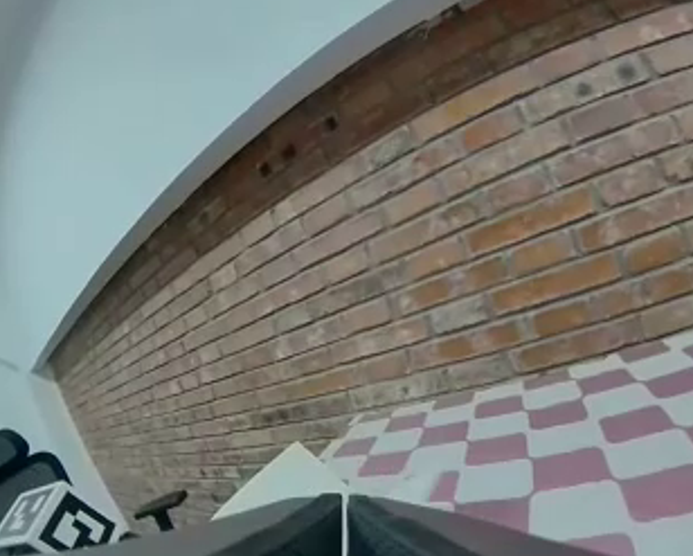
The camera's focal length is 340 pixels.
camera depth of pixel <34, 214>: 49.7 inches
more distant of pixel <271, 278> / pixel <484, 176>: Pixel <271, 278>
pixel <41, 327>/pixel <311, 262> closer to camera: Pixel <311, 262>
viewer distance to pixel <527, 32>: 19.9 inches
line length pixel <41, 327> to pixel <34, 214>: 23.7 inches
depth to pixel <46, 210>: 46.4 inches
